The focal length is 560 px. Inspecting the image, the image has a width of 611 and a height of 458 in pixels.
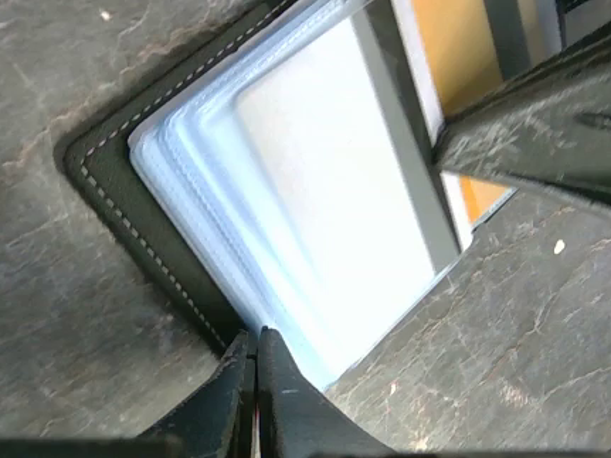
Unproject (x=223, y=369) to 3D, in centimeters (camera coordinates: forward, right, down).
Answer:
(11.2, -1.7, 2.9)

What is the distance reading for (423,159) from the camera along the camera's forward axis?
16.2cm

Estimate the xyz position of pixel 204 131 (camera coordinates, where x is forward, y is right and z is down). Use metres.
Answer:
(0.121, -0.022, -0.021)

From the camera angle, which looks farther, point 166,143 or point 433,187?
point 433,187

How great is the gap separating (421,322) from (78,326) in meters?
0.119

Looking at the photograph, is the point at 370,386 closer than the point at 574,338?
Yes

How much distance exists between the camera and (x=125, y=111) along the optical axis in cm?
11.8

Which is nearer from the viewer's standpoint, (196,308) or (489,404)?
(196,308)

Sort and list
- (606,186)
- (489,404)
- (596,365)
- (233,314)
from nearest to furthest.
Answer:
(233,314) < (606,186) < (489,404) < (596,365)

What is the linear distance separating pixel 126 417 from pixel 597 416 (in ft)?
0.892

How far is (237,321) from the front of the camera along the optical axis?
5.67 inches

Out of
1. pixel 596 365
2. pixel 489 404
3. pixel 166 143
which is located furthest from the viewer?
pixel 596 365

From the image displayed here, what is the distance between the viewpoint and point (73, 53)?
0.366 feet

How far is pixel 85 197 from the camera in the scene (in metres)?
0.119

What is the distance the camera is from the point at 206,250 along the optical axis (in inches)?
5.13

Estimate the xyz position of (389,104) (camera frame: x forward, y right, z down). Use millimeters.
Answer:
(149, 21, -32)

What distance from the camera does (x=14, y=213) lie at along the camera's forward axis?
11.1cm

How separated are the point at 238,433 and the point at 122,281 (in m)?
0.061

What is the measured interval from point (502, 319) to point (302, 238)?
11.9 cm

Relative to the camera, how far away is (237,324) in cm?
14.4

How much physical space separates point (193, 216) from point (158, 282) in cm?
1.9

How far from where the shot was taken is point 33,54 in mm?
107

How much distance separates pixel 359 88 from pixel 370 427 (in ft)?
0.385
